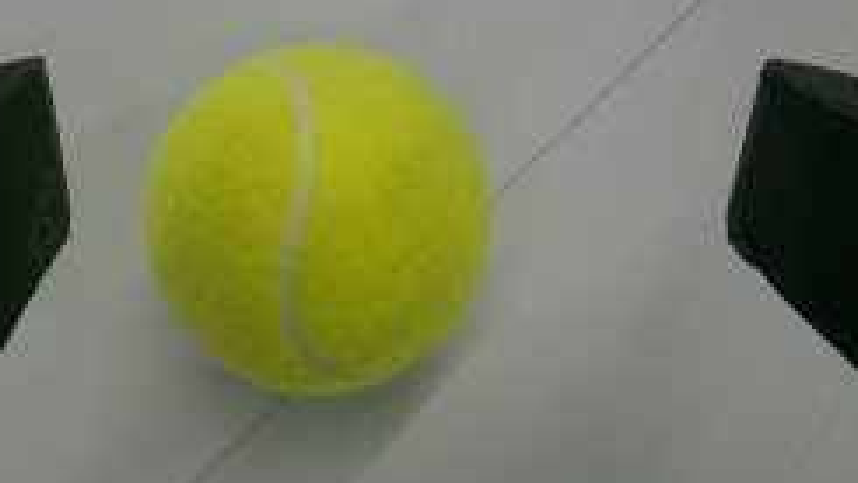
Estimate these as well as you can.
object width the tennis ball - 6.1 cm.
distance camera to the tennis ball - 12.0 cm.
